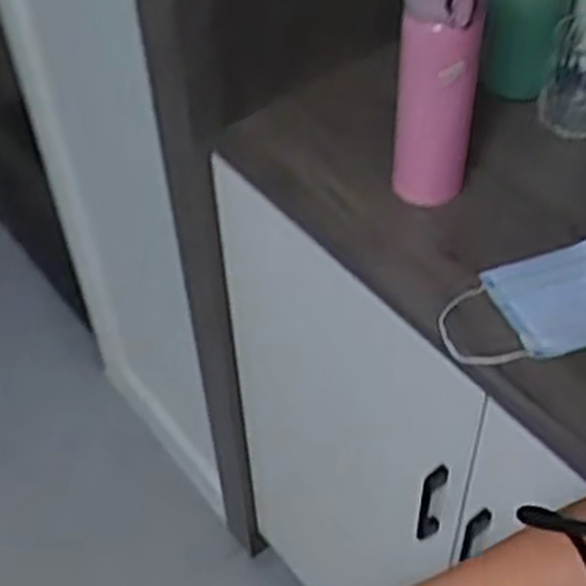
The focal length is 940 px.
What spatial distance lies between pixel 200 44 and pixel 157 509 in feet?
3.057

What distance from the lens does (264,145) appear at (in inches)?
34.48

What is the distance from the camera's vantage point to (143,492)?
5.632 feet

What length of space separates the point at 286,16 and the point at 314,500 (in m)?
0.600

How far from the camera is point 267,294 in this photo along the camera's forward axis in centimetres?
101.9

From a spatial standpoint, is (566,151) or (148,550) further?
(148,550)

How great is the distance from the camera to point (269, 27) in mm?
1084

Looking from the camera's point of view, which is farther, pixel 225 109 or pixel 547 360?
pixel 225 109

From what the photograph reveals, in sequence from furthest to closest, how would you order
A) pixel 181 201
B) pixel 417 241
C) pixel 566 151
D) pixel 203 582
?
pixel 203 582
pixel 181 201
pixel 566 151
pixel 417 241

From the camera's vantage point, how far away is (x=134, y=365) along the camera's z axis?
67.86 inches

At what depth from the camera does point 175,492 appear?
1677 millimetres

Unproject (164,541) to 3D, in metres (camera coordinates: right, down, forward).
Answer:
(-0.236, 0.456, 1.704)

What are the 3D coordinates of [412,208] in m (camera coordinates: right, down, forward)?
(0.103, -0.073, 0.817)

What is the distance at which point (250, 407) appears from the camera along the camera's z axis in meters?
1.242

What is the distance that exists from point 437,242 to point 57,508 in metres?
1.200

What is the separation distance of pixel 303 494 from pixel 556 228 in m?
0.576

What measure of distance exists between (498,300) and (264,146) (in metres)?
0.270

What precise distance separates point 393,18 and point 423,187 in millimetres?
405

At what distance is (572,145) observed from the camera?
878 millimetres

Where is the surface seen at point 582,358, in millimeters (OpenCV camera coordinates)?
(216, 50, 707)

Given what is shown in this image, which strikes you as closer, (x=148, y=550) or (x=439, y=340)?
(x=439, y=340)

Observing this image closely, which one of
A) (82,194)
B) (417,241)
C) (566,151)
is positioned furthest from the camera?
(82,194)

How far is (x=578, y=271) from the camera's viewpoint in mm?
757
